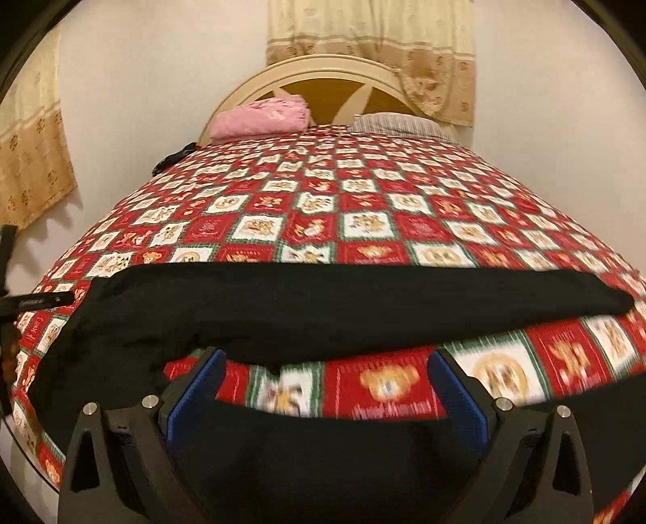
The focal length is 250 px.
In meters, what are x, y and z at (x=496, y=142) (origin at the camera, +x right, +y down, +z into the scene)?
(1.351, -1.071, 1.405)

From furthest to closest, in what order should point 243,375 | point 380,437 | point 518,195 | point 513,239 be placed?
point 518,195, point 513,239, point 243,375, point 380,437

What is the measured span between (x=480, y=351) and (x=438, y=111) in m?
1.82

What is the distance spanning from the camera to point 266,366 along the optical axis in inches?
7.81

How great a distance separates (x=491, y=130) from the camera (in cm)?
135.2

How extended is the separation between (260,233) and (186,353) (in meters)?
0.23

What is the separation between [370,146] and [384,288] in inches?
32.00

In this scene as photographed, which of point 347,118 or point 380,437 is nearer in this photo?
point 380,437

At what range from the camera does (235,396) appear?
0.18 meters

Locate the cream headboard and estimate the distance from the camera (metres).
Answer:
(323, 70), 1.247 metres

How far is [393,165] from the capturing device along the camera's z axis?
662mm

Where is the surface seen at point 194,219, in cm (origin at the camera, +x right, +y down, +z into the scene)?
(-26.0, -11.6, 43.7)

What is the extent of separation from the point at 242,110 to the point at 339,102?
2.194 ft

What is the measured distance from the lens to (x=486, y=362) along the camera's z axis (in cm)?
16.9

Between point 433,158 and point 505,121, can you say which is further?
point 505,121

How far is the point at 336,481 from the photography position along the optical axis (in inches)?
4.67

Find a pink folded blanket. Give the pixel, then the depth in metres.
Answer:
(263, 119), 1.142 metres

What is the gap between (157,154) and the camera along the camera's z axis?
1568 millimetres

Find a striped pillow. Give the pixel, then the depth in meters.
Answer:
(399, 125), 1.203 meters

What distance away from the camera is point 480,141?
4.715 feet
